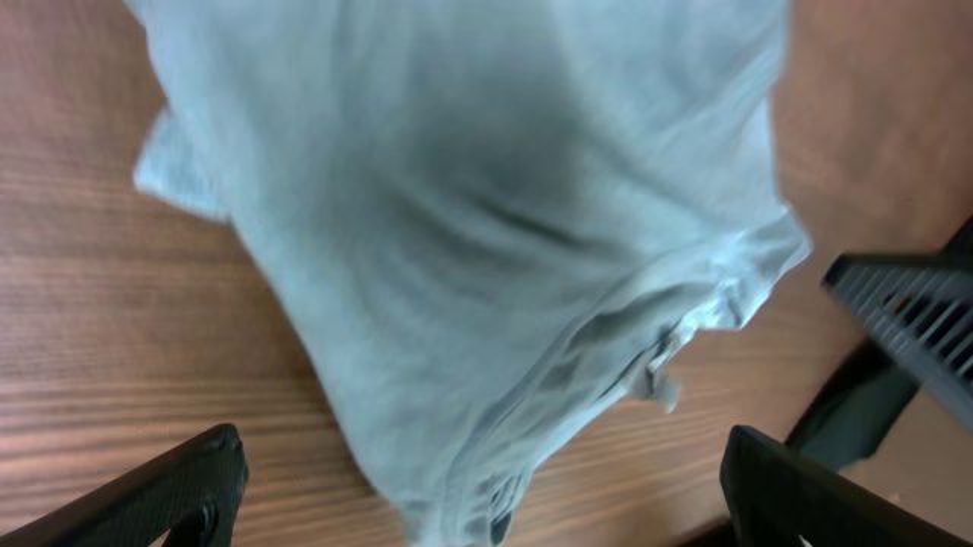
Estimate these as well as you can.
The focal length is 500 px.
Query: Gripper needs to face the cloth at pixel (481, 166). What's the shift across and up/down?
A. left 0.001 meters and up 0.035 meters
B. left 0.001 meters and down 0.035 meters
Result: A
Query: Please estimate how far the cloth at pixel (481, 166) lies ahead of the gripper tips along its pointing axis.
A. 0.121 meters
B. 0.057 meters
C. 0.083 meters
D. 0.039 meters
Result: C
